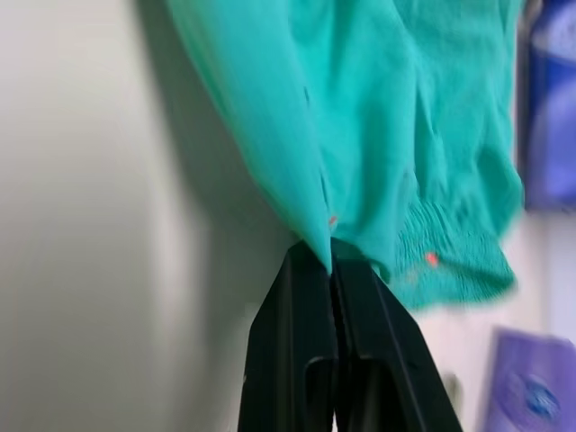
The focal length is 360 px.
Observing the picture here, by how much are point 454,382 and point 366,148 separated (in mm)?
247

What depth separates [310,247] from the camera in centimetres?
7.6

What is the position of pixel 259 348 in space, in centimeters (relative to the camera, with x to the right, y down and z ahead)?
(-0.4, 2.3, 6.1)

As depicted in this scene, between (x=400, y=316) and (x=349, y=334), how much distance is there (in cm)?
1.2

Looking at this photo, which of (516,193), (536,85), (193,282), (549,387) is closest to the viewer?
(193,282)

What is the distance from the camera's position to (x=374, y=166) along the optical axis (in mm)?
105

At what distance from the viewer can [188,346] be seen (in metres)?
0.092

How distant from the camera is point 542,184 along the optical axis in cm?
38.8

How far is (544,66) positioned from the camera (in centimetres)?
39.8

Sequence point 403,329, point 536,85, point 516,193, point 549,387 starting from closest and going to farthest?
point 403,329
point 516,193
point 549,387
point 536,85

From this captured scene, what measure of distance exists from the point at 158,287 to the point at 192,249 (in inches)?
0.49

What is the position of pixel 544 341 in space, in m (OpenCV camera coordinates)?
(0.234, 0.112, 0.316)

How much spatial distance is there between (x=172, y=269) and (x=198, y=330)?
0.060 feet

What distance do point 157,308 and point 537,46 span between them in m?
0.505

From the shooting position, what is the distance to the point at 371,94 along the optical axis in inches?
4.24

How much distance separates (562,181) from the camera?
37.5 centimetres

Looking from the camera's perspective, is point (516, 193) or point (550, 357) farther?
point (550, 357)

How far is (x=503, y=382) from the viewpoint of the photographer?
315 mm

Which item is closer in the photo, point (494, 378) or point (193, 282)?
point (193, 282)

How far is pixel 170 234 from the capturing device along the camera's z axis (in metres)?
0.089

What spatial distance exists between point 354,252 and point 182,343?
5.0cm

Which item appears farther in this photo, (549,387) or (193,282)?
(549,387)

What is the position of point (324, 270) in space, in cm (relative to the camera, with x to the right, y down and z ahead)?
(0.8, 1.1, 7.2)
